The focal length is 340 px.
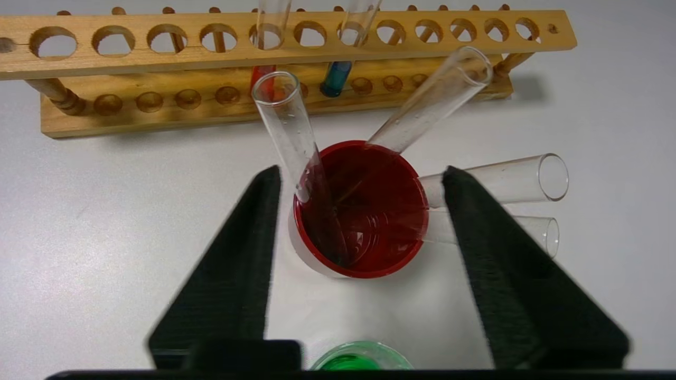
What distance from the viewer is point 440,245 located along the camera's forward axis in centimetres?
30.2

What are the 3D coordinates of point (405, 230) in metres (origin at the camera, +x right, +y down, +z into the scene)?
(0.045, 0.028, 0.216)

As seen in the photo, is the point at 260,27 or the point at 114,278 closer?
the point at 260,27

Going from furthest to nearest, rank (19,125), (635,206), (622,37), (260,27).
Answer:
(622,37), (635,206), (19,125), (260,27)

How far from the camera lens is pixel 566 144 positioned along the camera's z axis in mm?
362

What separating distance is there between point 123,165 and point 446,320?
288mm

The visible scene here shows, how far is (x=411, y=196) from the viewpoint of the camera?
219mm

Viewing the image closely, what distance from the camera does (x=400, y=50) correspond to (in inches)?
9.58

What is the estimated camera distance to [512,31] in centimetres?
26.8

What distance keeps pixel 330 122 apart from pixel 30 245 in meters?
0.245

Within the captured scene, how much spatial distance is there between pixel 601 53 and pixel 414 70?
272 mm

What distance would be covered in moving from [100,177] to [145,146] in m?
0.040

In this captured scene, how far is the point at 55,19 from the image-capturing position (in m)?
0.193

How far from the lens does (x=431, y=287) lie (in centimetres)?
28.8

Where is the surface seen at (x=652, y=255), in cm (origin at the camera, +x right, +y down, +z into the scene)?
(32.4, 6.9, 34.5)

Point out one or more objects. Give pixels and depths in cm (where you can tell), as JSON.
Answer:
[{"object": "wooden rack", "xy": [158, 58], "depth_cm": 20.1}, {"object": "dark red cup", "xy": [365, 211], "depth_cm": 26.5}, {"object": "red-orange tube", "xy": [266, 80]}]

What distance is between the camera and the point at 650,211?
36.0 centimetres

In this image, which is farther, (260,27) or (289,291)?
(289,291)
